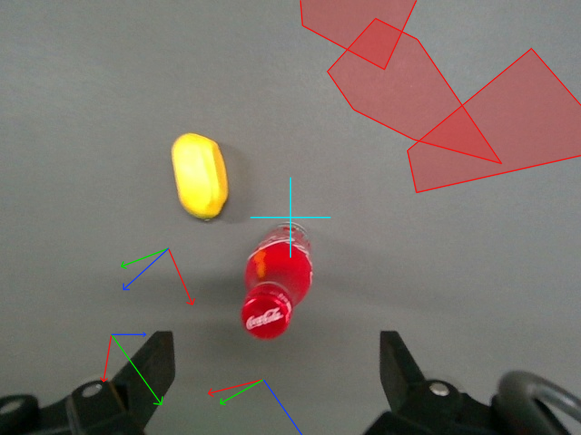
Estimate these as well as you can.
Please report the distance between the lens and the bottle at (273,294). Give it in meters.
0.184 m
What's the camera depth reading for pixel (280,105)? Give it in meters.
0.350 m
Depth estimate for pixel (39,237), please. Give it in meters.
0.369 m
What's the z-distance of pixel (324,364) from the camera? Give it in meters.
0.382 m
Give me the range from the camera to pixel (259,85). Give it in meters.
0.348 m
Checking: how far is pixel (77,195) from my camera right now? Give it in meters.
0.363 m
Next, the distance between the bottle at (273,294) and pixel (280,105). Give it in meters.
0.226 m
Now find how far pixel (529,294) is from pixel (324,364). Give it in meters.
0.232 m
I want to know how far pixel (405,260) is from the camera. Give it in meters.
0.367 m
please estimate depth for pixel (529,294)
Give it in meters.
0.370 m
